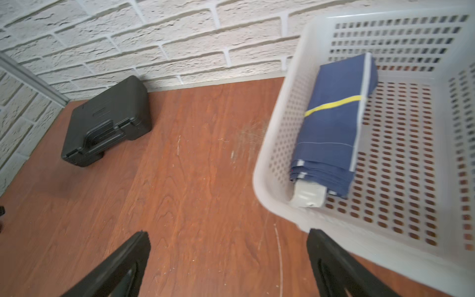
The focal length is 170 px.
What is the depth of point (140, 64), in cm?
50.8
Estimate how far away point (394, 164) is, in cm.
25.6
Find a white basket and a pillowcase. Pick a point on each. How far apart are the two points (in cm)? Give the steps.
White basket: pixel (280, 133), depth: about 23.9 cm
Pillowcase: pixel (331, 123), depth: about 25.5 cm
Offset in the image plane: about 8.5 cm
Depth offset = 25.5 - 23.9 = 1.6 cm
Distance = sqrt(offset in the image plane^2 + depth offset^2) = sqrt(8.5^2 + 1.6^2) = 8.6 cm
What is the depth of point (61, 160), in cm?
52.6
